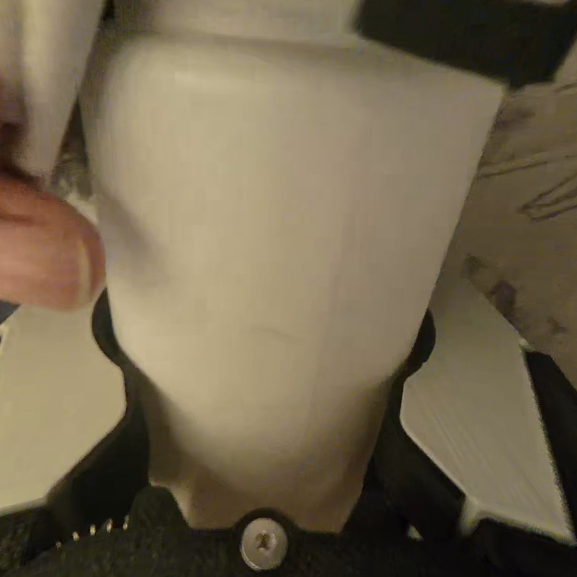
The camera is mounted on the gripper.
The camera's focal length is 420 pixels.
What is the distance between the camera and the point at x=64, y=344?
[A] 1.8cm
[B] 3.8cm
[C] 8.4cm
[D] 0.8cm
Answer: C
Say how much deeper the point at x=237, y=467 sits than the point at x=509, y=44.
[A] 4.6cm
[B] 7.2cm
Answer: A
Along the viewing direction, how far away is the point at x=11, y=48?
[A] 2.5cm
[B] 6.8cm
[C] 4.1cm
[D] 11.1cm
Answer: C
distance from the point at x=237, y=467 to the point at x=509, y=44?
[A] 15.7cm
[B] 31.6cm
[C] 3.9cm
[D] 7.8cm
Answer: D
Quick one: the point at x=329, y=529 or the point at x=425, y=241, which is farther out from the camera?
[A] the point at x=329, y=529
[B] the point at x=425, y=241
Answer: A
